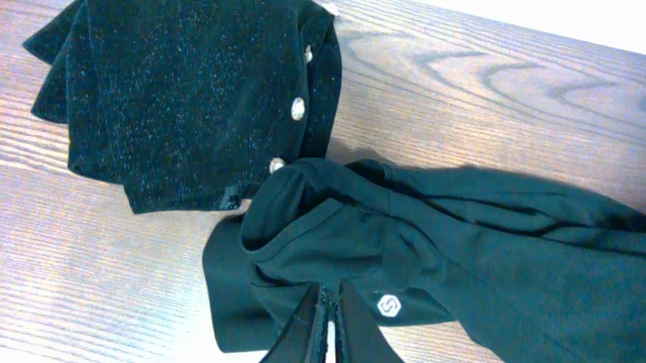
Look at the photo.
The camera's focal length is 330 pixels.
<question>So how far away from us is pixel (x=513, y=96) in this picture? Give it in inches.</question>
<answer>About 17.7 in</answer>
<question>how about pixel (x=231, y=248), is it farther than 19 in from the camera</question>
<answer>No</answer>
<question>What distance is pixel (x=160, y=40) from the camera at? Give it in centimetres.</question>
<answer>About 34.7 cm</answer>
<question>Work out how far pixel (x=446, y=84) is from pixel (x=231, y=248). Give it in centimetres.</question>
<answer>About 34.6 cm</answer>
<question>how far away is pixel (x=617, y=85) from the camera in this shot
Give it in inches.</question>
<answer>About 18.6 in</answer>
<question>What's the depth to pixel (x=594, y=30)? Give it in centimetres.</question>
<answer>About 47.2 cm</answer>
